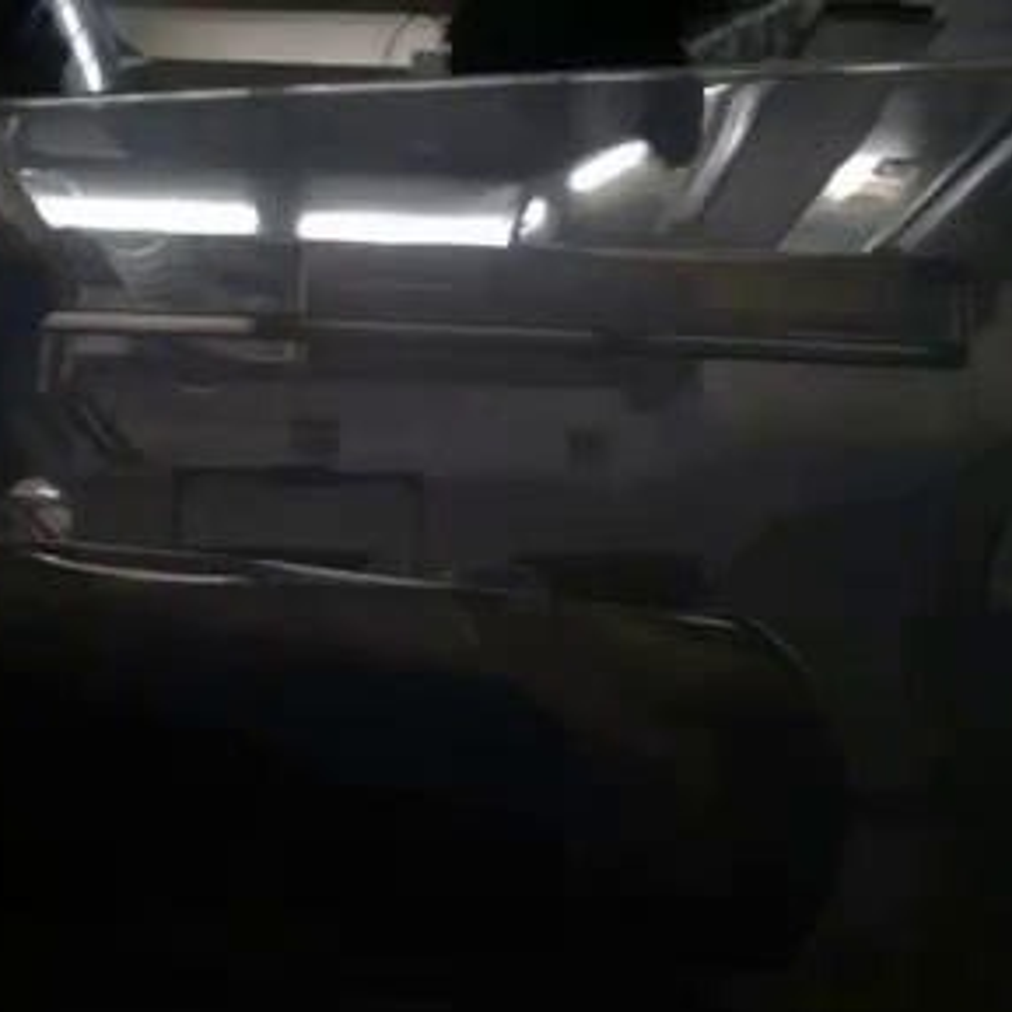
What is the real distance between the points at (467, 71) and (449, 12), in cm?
2.0
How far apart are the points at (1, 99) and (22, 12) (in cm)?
2.6
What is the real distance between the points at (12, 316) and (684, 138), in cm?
26.5
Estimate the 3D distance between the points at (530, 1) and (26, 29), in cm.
16.3
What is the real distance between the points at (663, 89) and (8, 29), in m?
0.271
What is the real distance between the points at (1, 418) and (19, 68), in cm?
9.3
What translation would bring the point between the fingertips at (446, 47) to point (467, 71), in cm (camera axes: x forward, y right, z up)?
0.5, 0.7, -0.6
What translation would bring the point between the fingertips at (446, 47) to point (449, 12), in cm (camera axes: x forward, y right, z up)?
-0.8, 0.1, 0.7
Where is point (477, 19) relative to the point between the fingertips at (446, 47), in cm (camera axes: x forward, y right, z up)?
-1.3, 1.0, 0.3
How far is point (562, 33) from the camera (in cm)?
39.2
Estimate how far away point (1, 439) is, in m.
0.315
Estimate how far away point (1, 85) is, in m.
0.314
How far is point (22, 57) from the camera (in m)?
0.304
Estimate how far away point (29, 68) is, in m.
0.309
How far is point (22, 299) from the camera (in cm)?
39.8
